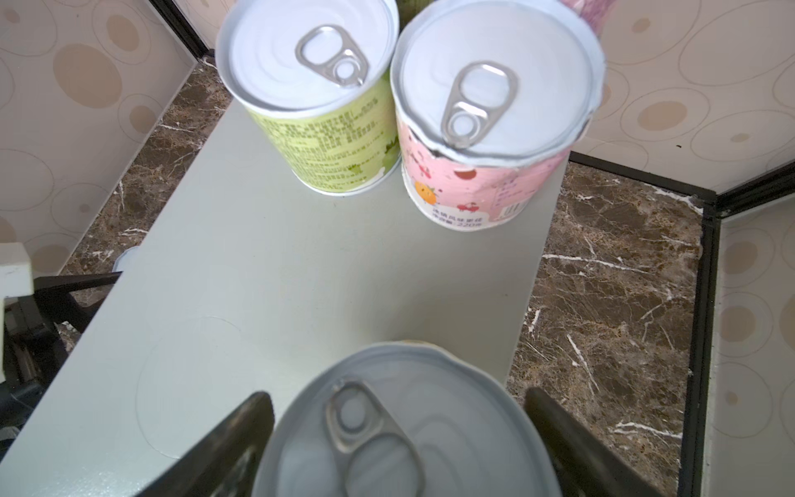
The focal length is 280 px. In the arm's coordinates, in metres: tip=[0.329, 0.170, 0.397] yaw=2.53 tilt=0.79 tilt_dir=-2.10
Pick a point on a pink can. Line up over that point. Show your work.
Pink can: at (495, 86)
Spot straight below the gripper: (394, 405)
Offset right in the image ≈ 0.038 m
Offset up in the image ≈ 0.100 m
Image right, in the arm's axes = (cos(yaw), sin(yaw)) = (cos(2.53), sin(2.53)) = (-0.819, 0.574)
Image up, in the arm's axes = (-sin(yaw), cos(yaw)) = (-0.574, -0.819)
Move = offset right × image right + offset up × image up = 0.038 × (-0.819, 0.574) + 0.100 × (-0.574, -0.819) = (-0.089, -0.060) m
Goal = tip + move = (0.329, 0.170) + (-0.089, -0.060) = (0.240, 0.110) m
Distance to move = √((-0.089)² + (-0.060)²) = 0.107 m
Lined up before the move (within 0.02 m)? 0.107 ≥ 0.02, so no
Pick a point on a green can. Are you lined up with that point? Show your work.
Green can: at (309, 56)
Spot straight below the gripper: (394, 405)
Offset right in the image ≈ -0.033 m
Offset up in the image ≈ 0.121 m
Image right, in the arm's axes = (cos(yaw), sin(yaw)) = (cos(2.53), sin(2.53)) = (-0.819, 0.574)
Image up, in the arm's axes = (-sin(yaw), cos(yaw)) = (-0.574, -0.819)
Move = offset right × image right + offset up × image up = -0.033 × (-0.819, 0.574) + 0.121 × (-0.574, -0.819) = (-0.042, -0.118) m
Goal = tip + move = (0.329, 0.170) + (-0.042, -0.118) = (0.287, 0.052) m
Distance to move = √((-0.042)² + (-0.118)²) = 0.125 m
Lined up (within 0.02 m)? 0.125 ≥ 0.02, so no
